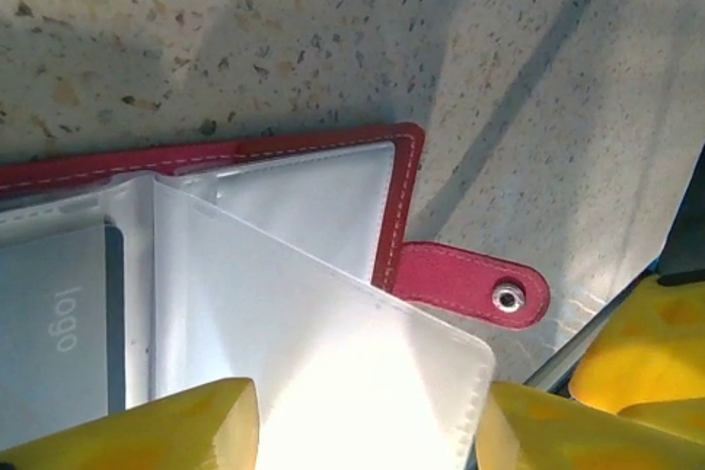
Do you need to move left to be aligned with the pale blue-grey credit card seen at (2, 342)? Write 1 for yes and 0 for no.
1
I want to point straight at the pale blue-grey credit card seen at (2, 342). In my camera view, up or down?
up
